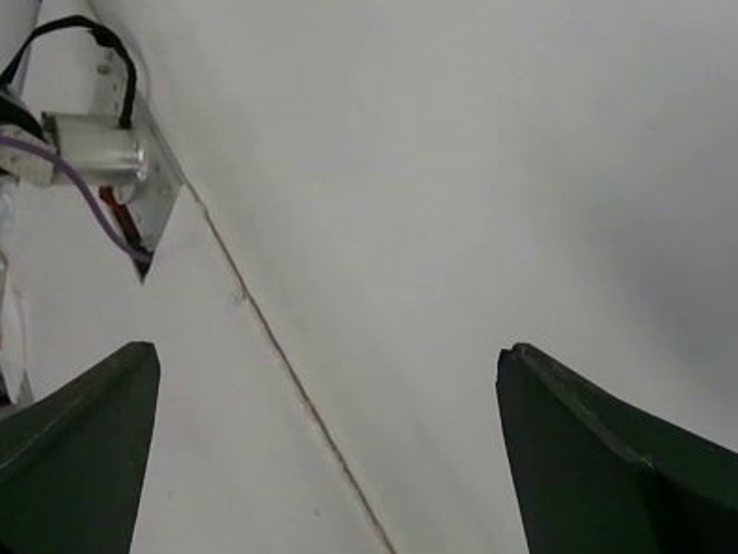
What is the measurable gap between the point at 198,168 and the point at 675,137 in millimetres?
400

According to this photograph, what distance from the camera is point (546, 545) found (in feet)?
0.398

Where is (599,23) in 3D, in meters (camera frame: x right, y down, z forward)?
(0.101, -0.111, 0.321)

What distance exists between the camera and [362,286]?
1.487 ft

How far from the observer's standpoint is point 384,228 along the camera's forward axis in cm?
43.4

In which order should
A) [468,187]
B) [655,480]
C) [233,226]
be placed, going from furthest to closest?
1. [233,226]
2. [468,187]
3. [655,480]

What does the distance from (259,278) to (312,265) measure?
0.066m

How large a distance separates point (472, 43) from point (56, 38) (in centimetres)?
61.8

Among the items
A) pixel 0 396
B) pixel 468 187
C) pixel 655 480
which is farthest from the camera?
pixel 0 396

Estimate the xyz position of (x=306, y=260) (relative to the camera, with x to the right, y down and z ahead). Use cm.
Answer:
(-4.3, -1.2, 49.6)

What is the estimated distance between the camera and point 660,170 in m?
0.306

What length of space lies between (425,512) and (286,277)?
0.606 ft

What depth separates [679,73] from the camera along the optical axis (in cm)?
29.7

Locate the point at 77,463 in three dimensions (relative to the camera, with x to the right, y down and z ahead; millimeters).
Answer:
(-41, 26, 103)

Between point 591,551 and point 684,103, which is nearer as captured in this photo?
point 591,551

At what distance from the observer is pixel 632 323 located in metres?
0.322

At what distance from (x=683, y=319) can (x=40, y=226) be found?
0.812m

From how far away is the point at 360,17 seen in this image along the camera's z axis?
1.430 feet

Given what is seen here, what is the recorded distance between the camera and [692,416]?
1.002ft

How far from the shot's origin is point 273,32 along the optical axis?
0.505m

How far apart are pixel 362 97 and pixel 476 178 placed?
101 mm

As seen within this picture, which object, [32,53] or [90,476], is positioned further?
[32,53]
